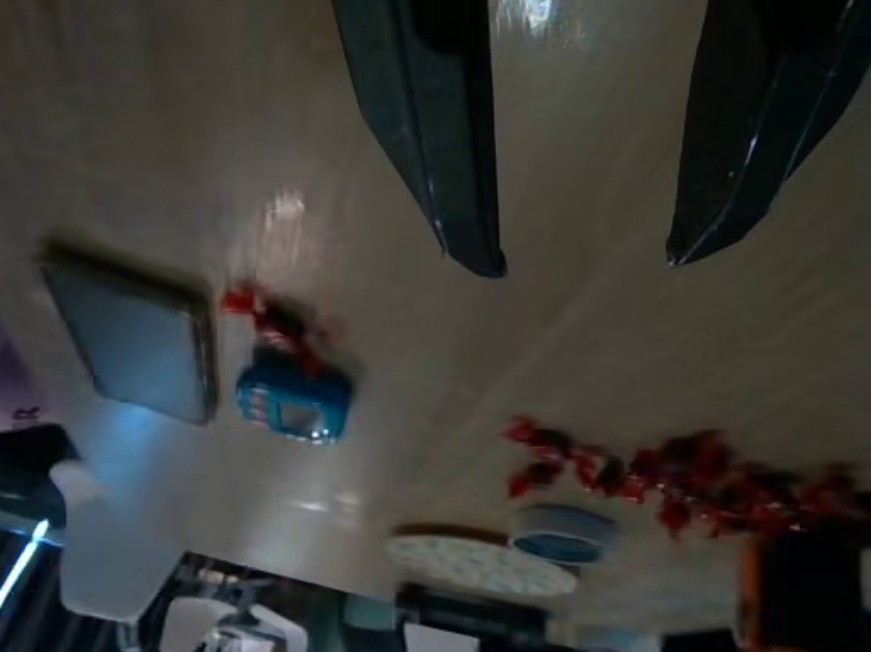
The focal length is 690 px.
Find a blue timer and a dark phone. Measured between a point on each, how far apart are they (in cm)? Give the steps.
Blue timer: at (303, 406), depth ≈ 35.9 cm
Dark phone: at (141, 326), depth ≈ 33.3 cm
Difference in the image plane ≈ 8.1 cm
Depth difference = 35.9 − 33.3 = 2.6 cm
Straight-line distance = √(difference in the image plane² + depth difference²) = √(8.1² + 2.6²) = 8.5 cm
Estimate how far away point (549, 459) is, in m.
0.412
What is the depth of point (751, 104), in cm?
7.2
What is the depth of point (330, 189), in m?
0.233
